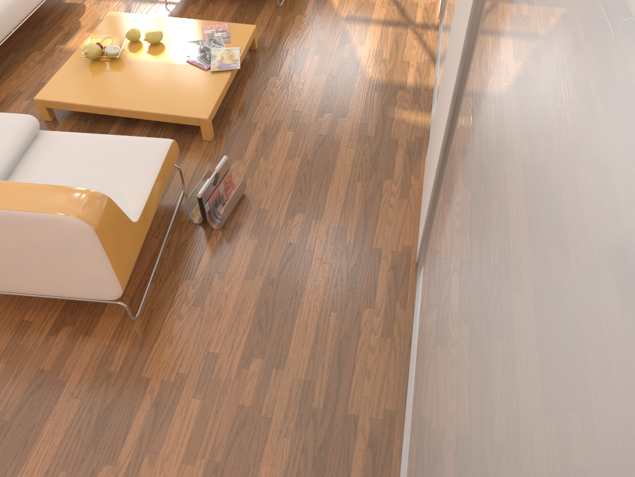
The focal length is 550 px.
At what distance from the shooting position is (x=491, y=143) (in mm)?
1022

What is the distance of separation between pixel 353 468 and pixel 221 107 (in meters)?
2.17

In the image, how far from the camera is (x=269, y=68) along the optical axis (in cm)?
349

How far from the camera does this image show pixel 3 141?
7.71 ft

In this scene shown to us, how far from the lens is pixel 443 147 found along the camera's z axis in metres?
1.96

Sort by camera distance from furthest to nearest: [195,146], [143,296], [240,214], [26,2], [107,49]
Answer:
1. [26,2]
2. [107,49]
3. [195,146]
4. [240,214]
5. [143,296]

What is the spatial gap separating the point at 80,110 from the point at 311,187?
137cm

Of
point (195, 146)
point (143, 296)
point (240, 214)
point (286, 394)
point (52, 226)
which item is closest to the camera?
point (52, 226)

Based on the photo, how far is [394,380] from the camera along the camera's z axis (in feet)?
6.87

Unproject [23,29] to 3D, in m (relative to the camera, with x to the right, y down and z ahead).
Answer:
(-2.04, -1.45, 3.81)

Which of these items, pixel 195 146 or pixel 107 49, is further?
pixel 107 49

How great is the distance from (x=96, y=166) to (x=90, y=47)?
3.99 ft

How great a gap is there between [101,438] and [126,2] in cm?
330

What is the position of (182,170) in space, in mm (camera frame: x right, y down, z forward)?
(-706, -354, 2866)

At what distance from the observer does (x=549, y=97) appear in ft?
2.15

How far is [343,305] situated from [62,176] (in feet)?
4.27

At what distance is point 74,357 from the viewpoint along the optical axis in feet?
7.08

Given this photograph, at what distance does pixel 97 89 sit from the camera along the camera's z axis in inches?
121

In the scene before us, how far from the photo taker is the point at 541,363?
1.78 feet

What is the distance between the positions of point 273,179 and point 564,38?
225cm

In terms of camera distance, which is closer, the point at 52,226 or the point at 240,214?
the point at 52,226

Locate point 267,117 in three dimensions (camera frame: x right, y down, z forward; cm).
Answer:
(-29, -70, 316)
